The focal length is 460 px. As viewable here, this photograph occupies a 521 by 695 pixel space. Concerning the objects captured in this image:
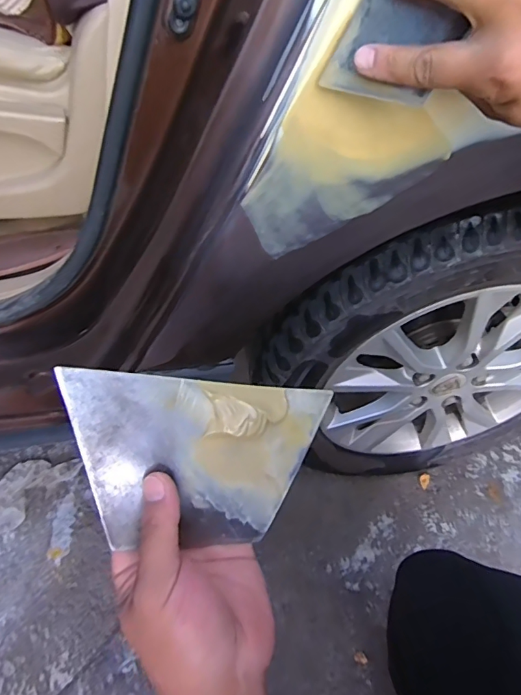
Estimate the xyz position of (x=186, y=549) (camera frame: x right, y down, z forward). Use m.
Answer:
(-0.047, 0.129, 0.292)

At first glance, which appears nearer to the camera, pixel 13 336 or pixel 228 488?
pixel 228 488

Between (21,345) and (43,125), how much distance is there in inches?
10.64

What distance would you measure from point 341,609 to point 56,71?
905 mm

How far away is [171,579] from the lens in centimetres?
24.9

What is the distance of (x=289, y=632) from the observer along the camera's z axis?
0.765 metres

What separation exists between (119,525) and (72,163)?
47.9 centimetres

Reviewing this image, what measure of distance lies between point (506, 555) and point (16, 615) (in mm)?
881

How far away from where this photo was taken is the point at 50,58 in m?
0.545

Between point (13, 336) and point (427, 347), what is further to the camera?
point (427, 347)

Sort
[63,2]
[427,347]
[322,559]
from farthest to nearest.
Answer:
[322,559] → [427,347] → [63,2]

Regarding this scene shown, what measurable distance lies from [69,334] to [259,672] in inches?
17.52

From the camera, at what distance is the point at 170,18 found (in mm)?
393

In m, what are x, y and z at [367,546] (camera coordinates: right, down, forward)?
(0.202, 0.377, 0.867)

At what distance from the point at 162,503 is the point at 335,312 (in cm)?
35.3

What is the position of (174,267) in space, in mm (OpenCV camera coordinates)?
(-88, -82, 470)

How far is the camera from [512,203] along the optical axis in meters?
0.532

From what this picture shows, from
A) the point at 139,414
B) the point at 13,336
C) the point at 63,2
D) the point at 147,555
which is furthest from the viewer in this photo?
the point at 13,336

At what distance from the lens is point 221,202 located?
40.7 centimetres

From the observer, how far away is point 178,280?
46.9 centimetres

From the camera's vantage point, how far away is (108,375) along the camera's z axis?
272 mm

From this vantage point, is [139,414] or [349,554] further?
[349,554]

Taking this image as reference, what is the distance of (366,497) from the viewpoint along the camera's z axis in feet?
3.038
